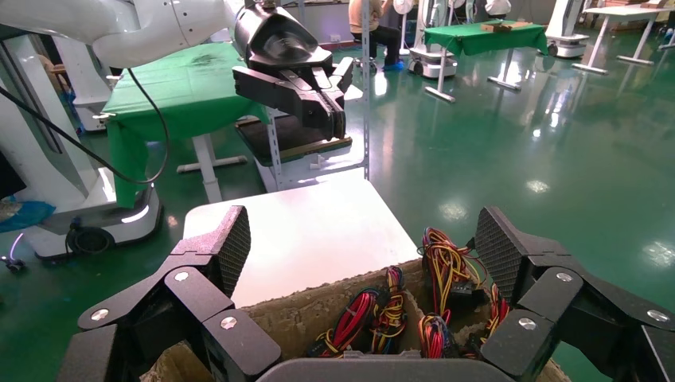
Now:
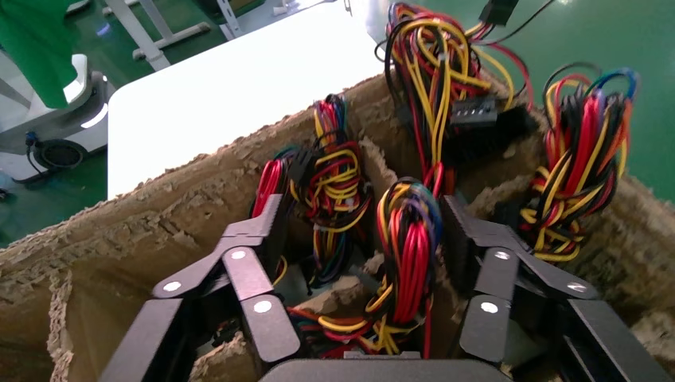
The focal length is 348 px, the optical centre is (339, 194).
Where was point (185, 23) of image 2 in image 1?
[226, 153]
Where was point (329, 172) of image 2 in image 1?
[390, 304]
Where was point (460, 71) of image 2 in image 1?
[456, 268]
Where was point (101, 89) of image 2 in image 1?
[147, 193]
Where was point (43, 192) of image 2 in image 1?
[56, 271]
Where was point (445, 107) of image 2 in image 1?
[449, 284]
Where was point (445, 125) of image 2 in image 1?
[448, 292]
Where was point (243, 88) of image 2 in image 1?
[293, 228]
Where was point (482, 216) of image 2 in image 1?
[463, 339]
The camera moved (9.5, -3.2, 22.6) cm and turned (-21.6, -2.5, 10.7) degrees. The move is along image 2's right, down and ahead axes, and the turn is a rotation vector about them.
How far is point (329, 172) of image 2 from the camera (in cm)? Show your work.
Same point in image 1: (390, 304)
Lens distortion: small
With the camera's turn undone = (390, 304) rotated by (21.6, 2.5, -10.7) degrees = (410, 158)
Disparity in x = 410 − 329 = 81 px
Pixels from centre = 410 − 339 = 71 px
Depth = (focal length × move right − pixels from centre × move ahead) ÷ disparity = (348 × 9.5 − 71 × 22.6) ÷ 81 = (3306 − 1604.6) ÷ 81 = 1701.4 ÷ 81 = 21.0 cm
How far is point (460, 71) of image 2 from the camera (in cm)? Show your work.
Same point in image 1: (456, 268)
Lens distortion: small
With the camera's turn undone = (456, 268) rotated by (21.6, 2.5, -10.7) degrees = (473, 111)
Disparity in y = 111 − 71 = 40 px
Pixels from centre = 111 − 194 = -83 px
Depth = (focal length × move down − pixels from centre × move ahead) ÷ disparity = (348 × (-3.2) − (-83) × 22.6) ÷ 40 = (-1113.6 − (-1875.8)) ÷ 40 = 762.2 ÷ 40 = 19.1 cm
